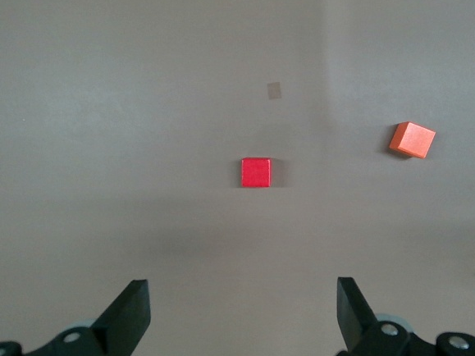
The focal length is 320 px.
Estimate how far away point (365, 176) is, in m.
0.59
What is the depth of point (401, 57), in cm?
56.7
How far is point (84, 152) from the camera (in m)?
0.61
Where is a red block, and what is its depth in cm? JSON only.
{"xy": [256, 169], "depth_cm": 55.1}
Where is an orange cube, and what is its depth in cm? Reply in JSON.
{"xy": [413, 139], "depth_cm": 53.4}
